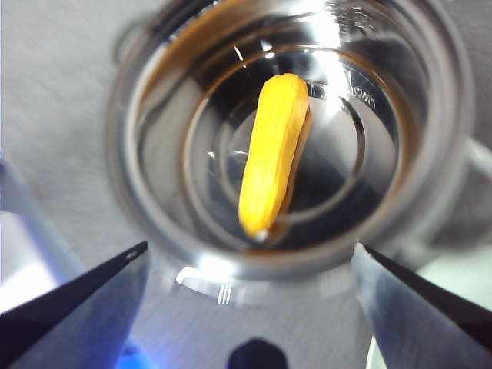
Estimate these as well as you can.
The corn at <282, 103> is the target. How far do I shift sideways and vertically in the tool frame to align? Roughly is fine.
Move 2 cm right and 3 cm up.

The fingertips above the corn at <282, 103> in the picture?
No.

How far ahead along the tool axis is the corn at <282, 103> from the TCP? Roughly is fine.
Estimated 17 cm.

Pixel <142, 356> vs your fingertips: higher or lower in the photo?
In the photo, pixel <142, 356> appears lower than the fingertips.

